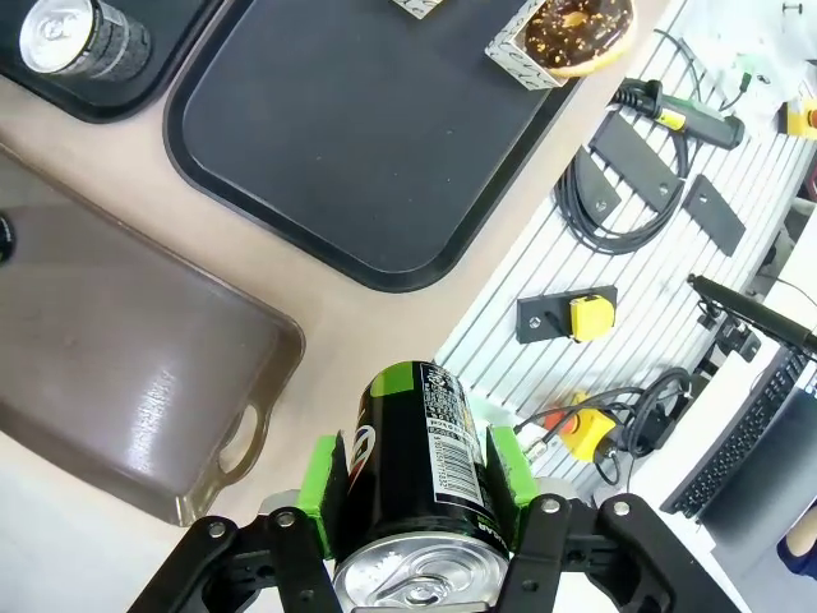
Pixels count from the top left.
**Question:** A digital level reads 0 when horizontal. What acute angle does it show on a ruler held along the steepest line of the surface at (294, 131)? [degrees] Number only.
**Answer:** 0

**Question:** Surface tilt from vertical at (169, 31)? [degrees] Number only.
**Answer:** 89

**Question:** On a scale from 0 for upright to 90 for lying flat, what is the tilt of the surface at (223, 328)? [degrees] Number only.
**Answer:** 90

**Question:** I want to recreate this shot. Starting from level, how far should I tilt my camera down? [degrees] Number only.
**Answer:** 65

